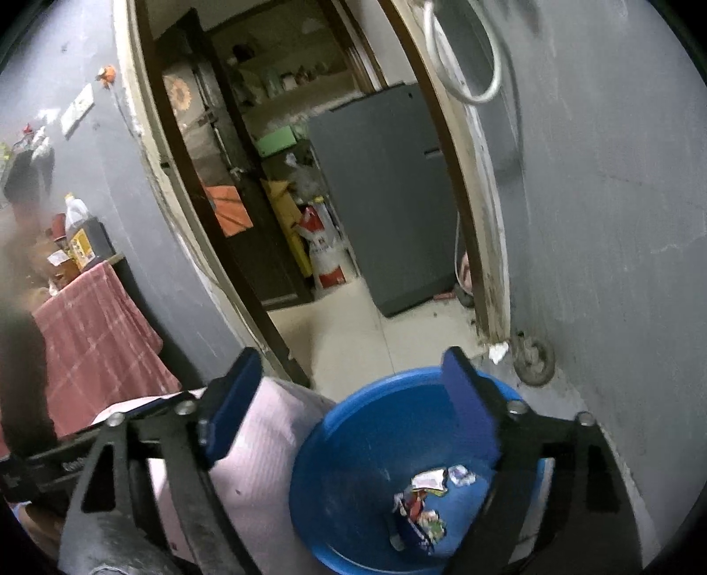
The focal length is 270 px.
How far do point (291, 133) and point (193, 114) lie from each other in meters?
0.63

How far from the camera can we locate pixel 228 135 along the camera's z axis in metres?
1.17

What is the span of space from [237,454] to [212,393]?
18.0cm

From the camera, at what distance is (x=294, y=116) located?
1.56m

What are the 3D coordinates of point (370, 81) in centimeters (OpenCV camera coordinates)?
(14.5, -127.6, 139.4)

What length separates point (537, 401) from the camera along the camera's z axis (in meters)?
0.56

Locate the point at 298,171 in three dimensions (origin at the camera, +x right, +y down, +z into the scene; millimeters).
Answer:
(-285, -632, 1468)

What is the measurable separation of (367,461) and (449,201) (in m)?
0.90

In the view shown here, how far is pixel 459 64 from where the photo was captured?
0.42 m

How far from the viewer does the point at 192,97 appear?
1.04 m

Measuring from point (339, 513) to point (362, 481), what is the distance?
8.1 cm

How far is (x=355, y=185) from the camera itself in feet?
2.95

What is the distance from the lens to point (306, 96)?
1505mm

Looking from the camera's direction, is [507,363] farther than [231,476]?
Yes

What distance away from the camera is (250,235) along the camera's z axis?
1.40 meters

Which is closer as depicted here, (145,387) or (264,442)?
(264,442)

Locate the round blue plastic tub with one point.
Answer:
[353, 424]

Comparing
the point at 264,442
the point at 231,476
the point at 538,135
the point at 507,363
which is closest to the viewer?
the point at 231,476
